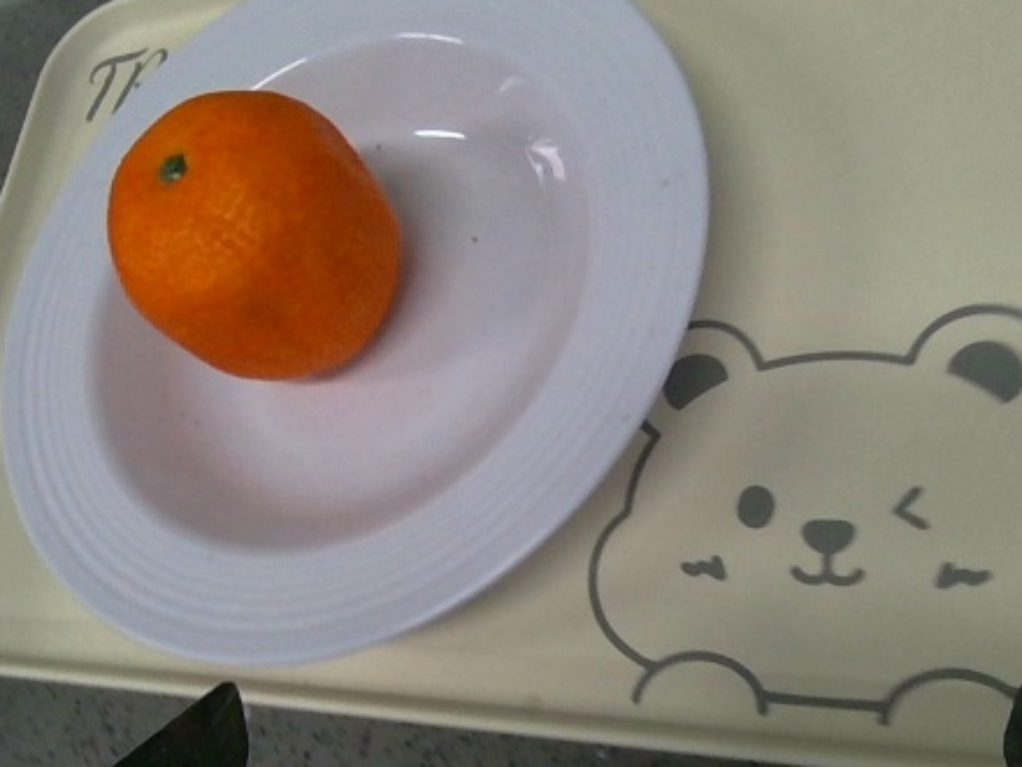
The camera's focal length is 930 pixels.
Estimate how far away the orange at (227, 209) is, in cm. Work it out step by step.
Physical span ~ 7.6 cm
Edges: (148, 130), (363, 345)
Apparent span = sqrt((363 - 148)**2 + (345 - 130)**2) = 304 px
Depth = focal length * physical span / apparent span = 930 * 7.6 / 304 = 23.2 cm
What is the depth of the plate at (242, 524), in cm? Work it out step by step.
Physical span ~ 22.0 cm
Edges: (69, 588), (639, 17)
Apparent span = sqrt((639 - 69)**2 + (588 - 17)**2) = 807 px
Depth = focal length * physical span / apparent span = 930 * 22.0 / 807 = 25.4 cm
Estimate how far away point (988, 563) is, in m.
0.201
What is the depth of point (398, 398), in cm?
27.3
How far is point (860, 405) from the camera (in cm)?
22.3
